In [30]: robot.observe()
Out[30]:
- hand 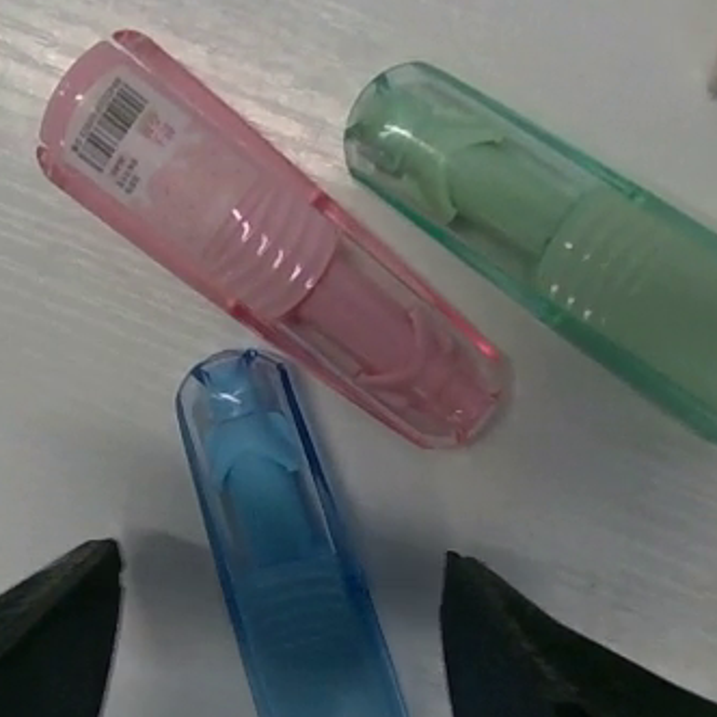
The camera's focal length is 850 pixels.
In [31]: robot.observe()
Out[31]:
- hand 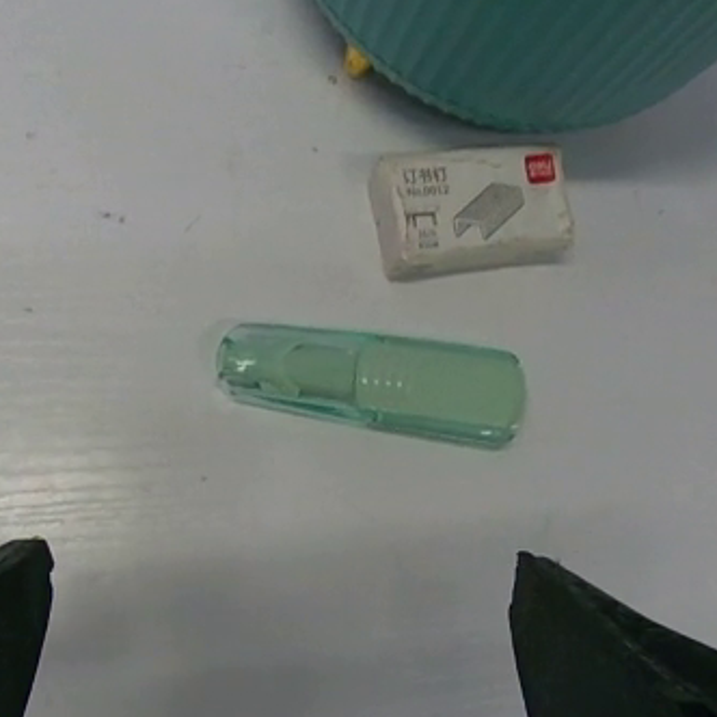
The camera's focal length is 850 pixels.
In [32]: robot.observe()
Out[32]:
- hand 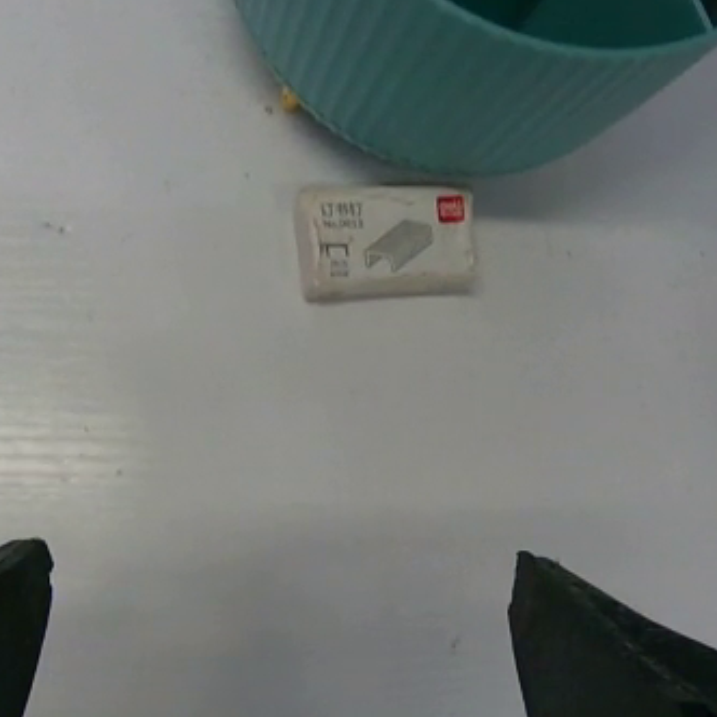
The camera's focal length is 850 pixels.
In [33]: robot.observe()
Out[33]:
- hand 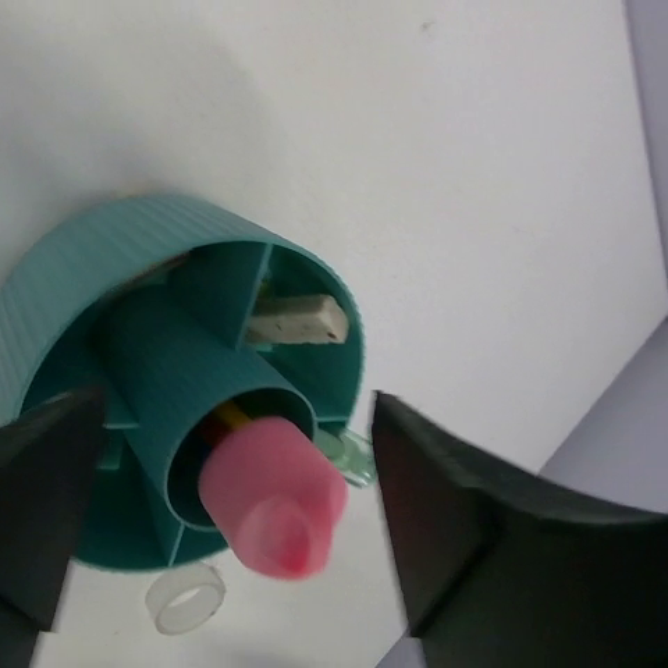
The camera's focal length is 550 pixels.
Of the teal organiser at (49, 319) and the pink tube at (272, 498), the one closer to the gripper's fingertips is the pink tube.
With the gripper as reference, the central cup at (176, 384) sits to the left.
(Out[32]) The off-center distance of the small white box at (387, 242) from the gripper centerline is 0.029m right.
